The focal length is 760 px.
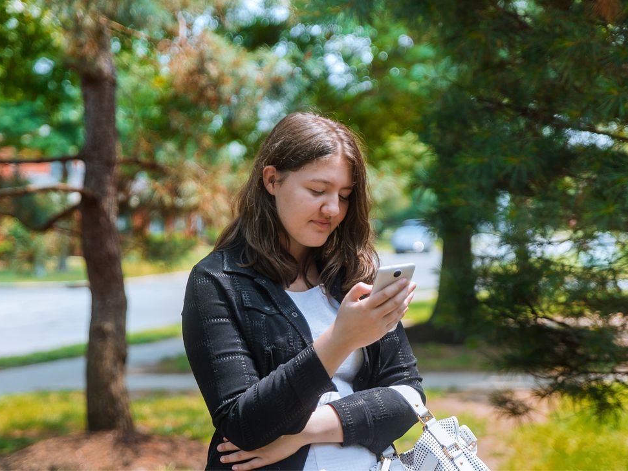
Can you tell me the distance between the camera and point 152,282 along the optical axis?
2304 cm

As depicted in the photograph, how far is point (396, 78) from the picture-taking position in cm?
963

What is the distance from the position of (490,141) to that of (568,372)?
3.62 ft

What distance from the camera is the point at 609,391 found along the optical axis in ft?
10.9

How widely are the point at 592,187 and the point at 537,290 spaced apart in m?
0.63

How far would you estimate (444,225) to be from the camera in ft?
12.4

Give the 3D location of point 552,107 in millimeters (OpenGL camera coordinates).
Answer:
(1069, 575, -3373)

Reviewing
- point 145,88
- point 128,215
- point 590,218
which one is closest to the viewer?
point 590,218

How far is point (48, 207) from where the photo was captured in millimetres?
5815

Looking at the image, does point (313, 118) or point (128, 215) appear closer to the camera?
point (313, 118)

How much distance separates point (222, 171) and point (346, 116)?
14.3 feet

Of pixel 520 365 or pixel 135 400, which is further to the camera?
pixel 135 400

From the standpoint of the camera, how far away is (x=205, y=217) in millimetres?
5442

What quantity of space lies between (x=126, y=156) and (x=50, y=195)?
656 millimetres

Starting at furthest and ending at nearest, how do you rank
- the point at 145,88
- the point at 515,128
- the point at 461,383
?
the point at 145,88 → the point at 461,383 → the point at 515,128

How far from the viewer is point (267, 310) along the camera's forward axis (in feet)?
5.23

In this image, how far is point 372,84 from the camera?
388 inches

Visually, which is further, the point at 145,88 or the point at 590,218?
the point at 145,88

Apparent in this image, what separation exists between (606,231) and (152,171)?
375 cm

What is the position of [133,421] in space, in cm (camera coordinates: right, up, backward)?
(-124, -128, -520)

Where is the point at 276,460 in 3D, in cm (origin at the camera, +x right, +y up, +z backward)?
(-7, -45, -151)

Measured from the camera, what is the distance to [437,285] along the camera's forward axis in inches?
172

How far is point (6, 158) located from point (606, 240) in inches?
160
